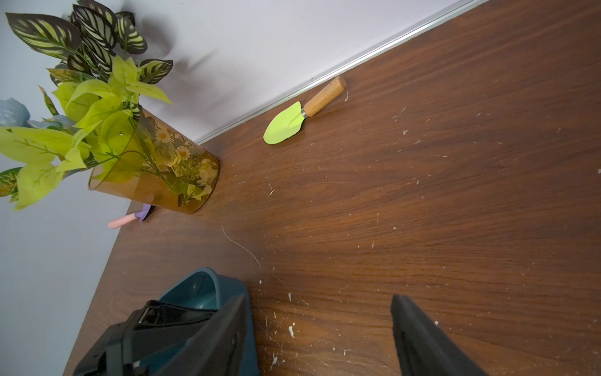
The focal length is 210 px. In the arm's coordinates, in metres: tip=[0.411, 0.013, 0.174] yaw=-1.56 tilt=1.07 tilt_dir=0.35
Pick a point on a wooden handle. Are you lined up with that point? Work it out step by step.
Wooden handle: pixel (325, 96)
Going straight down, the gripper lands at: (389, 314)
Offset right in the picture: about -0.044 m
Offset up in the picture: about 0.294 m
Picture right, in the arm's axes = (cos(yaw), sin(yaw)) = (cos(-1.56), sin(-1.56)) = (0.011, -1.000)
Picture up, in the arm's axes = (-sin(yaw), cos(yaw)) = (1.000, 0.011)
Move = offset right * picture right + offset up * picture up = -0.044 * (0.011, -1.000) + 0.294 * (1.000, 0.011) = (0.294, 0.047) m
New position = tip + move = (0.411, 0.013) + (0.294, 0.047) = (0.705, 0.060) m
Distance to move = sqrt(0.294^2 + 0.047^2) = 0.298 m
Lined up (within 0.02 m)? 0.298 >= 0.02, so no
